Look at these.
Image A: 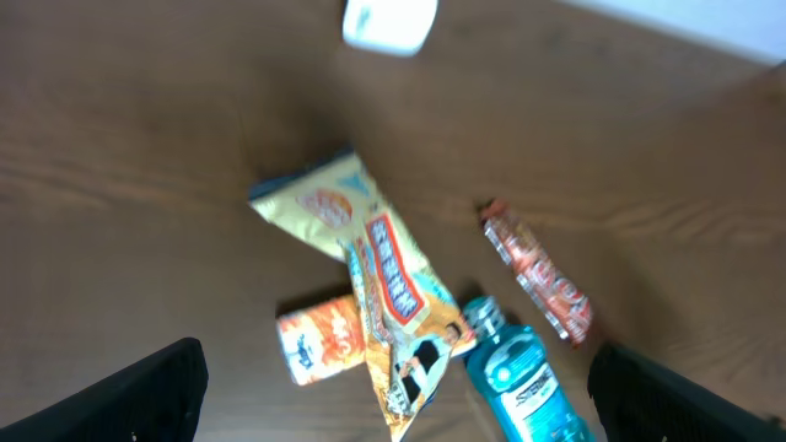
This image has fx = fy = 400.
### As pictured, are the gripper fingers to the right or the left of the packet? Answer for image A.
left

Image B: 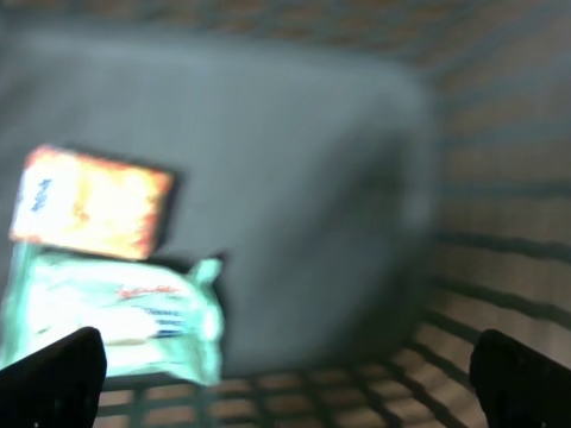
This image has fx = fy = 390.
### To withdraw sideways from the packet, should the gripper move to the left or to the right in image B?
right

